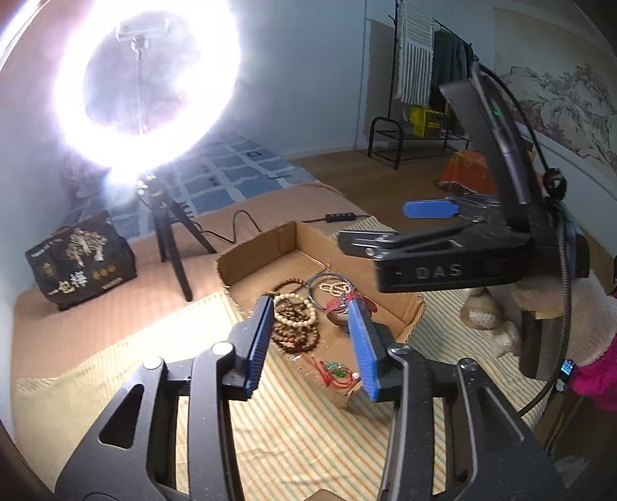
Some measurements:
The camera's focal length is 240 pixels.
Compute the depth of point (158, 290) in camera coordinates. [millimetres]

About 357 mm from the camera.

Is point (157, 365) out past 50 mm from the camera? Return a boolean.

True

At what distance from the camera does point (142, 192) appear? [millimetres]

Point (142, 192) sits about 286 mm away.

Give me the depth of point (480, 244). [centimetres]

I'd say 8.9 cm.

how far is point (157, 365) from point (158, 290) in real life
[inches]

Roughly 14.3 in in a straight line.

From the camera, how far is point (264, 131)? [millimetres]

Its depth is about 1599 mm.

